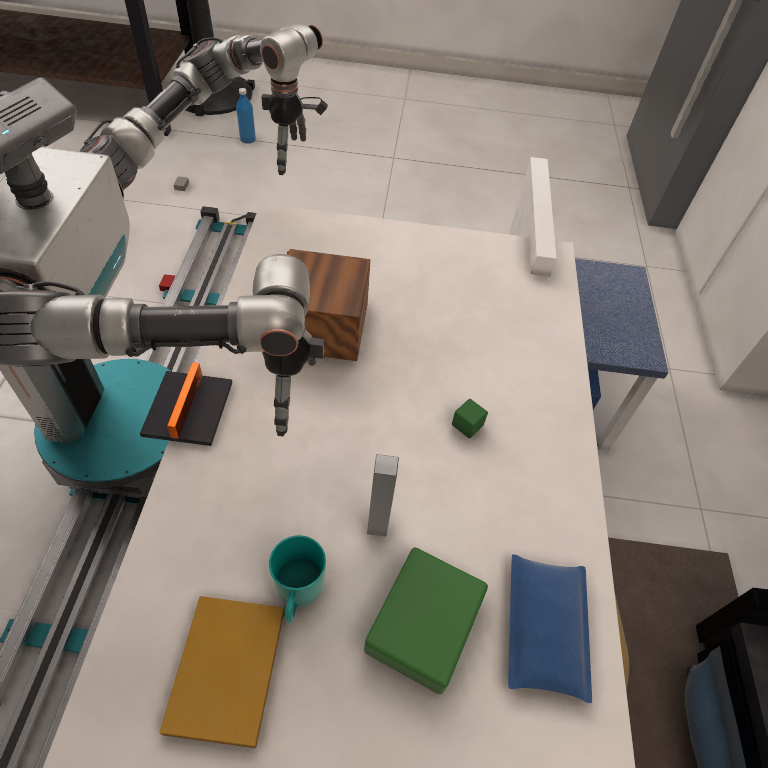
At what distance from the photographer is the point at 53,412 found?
5.375ft

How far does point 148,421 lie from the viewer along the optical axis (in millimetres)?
1223

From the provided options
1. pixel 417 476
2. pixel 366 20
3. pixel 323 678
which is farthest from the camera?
pixel 366 20

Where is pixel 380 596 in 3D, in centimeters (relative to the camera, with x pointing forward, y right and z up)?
(105.5, -0.6, -36.0)

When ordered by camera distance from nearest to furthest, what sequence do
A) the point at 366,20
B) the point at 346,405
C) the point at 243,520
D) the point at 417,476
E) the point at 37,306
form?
the point at 37,306 → the point at 243,520 → the point at 417,476 → the point at 346,405 → the point at 366,20

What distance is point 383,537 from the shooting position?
1121mm

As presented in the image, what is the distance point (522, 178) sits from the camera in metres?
3.14

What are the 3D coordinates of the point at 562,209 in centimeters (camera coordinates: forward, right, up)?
(300.1, 85.9, 84.0)

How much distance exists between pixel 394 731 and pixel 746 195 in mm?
2315

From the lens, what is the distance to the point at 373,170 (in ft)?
10.14

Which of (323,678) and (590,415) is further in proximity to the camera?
(590,415)

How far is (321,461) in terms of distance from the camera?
3.963ft

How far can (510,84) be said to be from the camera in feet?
12.24

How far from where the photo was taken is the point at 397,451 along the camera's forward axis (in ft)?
4.05

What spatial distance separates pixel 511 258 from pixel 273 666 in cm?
111.9

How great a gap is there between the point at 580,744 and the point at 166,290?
2.13m

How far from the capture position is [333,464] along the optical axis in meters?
1.21

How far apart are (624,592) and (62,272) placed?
169.7 centimetres

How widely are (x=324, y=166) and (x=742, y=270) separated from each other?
1.91 m

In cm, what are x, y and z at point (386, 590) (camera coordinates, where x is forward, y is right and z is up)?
(106.2, 0.4, -35.2)

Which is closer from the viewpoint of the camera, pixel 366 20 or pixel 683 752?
pixel 683 752

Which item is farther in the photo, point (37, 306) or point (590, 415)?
point (590, 415)

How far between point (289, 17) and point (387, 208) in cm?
161.5
